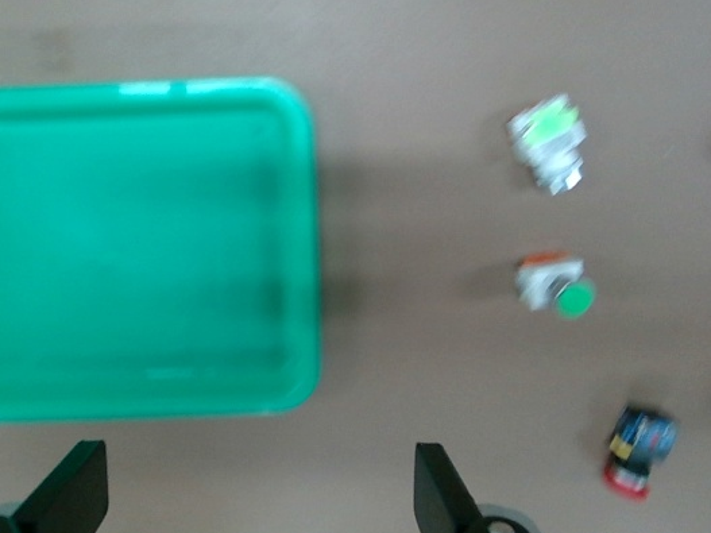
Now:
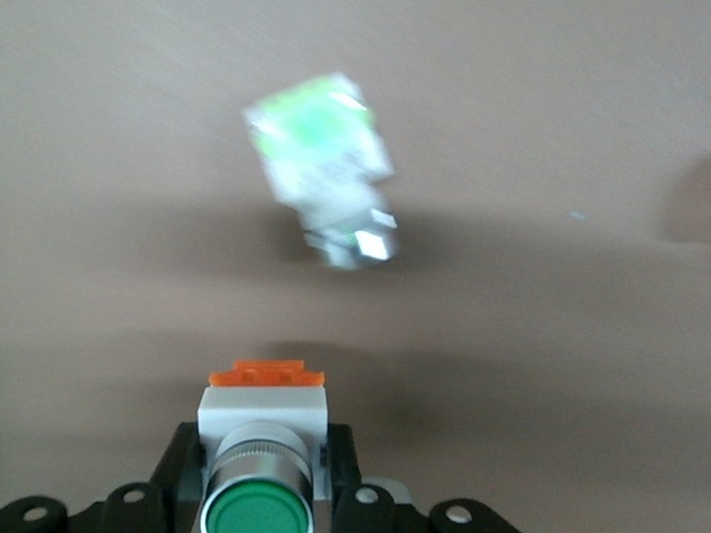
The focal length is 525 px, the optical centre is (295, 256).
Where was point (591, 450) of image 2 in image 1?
[681, 279]
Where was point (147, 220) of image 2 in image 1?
[452, 176]
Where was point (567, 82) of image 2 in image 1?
[670, 86]
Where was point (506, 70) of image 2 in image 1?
[639, 83]
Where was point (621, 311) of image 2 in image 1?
[697, 201]
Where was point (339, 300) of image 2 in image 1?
[549, 209]
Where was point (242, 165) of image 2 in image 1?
[502, 143]
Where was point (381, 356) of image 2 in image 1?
[570, 237]
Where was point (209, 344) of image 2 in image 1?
[480, 239]
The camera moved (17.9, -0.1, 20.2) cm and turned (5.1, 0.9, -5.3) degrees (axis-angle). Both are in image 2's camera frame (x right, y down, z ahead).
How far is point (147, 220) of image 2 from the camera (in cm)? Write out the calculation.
In image 1: (452, 176)
Lens distortion: small
With the camera's turn undone = (452, 176) rotated by (-5.1, -0.9, 5.3) degrees = (446, 238)
Parallax in x = 446 - 147 = 299 px
Pixels from centre = 446 - 295 = 151 px
Depth = (focal length × move right - pixels from centre × move ahead) / parallax = (525 × 17.9 - 151 × 20.2) / 299 = (9397.5 - 3050.2) / 299 = 6347.3 / 299 = 21.2 cm
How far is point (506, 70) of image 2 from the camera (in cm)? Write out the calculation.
In image 1: (639, 83)
Lens distortion: small
With the camera's turn undone = (639, 83) rotated by (-5.1, -0.9, 5.3) degrees = (632, 166)
Parallax in x = 632 - 506 = 126 px
Pixels from centre = 632 - 295 = 337 px
Depth = (focal length × move right - pixels from centre × move ahead) / parallax = (525 × 17.9 - 337 × 20.2) / 126 = (9397.5 - 6807.4) / 126 = 2590.1 / 126 = 20.6 cm
